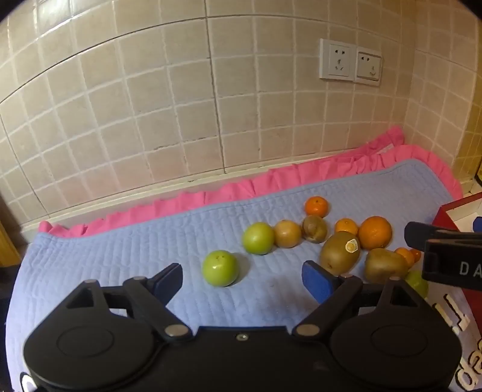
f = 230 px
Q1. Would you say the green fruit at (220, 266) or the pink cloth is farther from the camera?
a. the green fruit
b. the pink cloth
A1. b

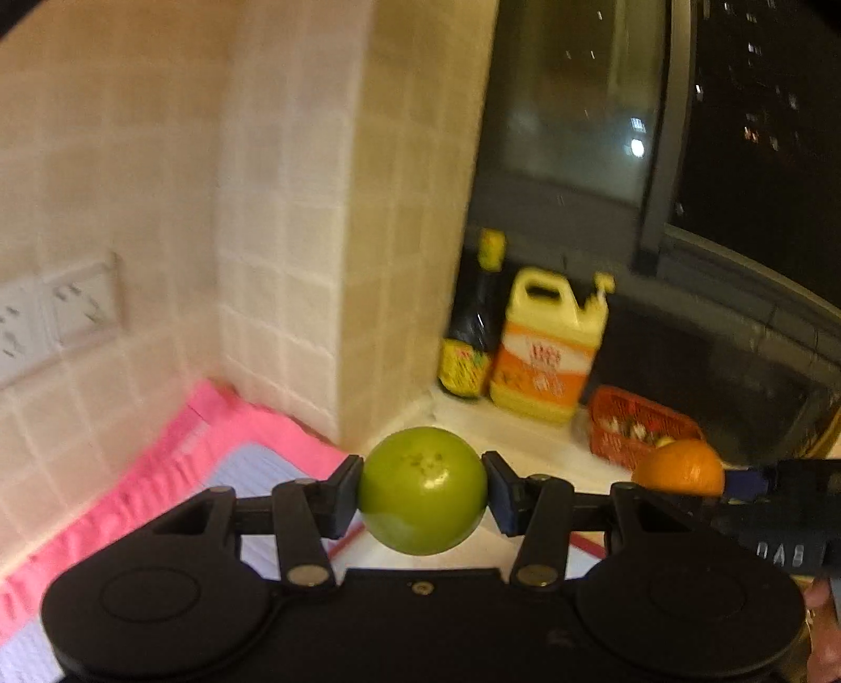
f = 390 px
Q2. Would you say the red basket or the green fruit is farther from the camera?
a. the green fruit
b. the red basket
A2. b

